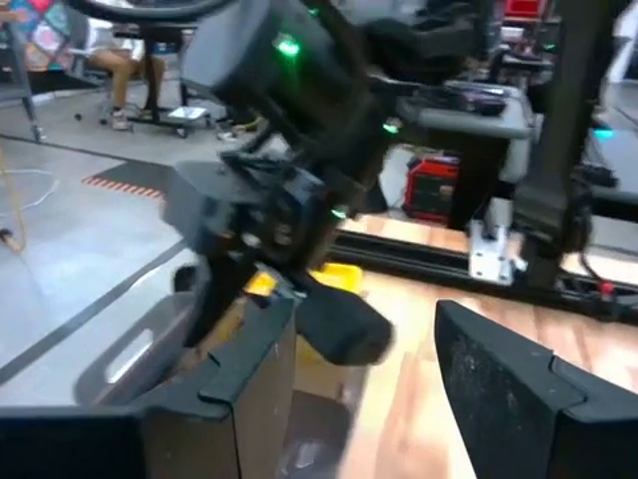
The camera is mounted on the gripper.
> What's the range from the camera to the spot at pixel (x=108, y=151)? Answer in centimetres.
~363.9 cm
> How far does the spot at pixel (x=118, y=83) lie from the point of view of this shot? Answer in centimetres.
~417.7 cm
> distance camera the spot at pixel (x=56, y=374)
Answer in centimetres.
~148.1 cm
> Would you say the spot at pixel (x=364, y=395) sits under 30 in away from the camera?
yep
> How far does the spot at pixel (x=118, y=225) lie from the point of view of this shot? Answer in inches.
~97.7 in
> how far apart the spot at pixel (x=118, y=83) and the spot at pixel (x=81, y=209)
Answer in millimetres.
~2072 mm
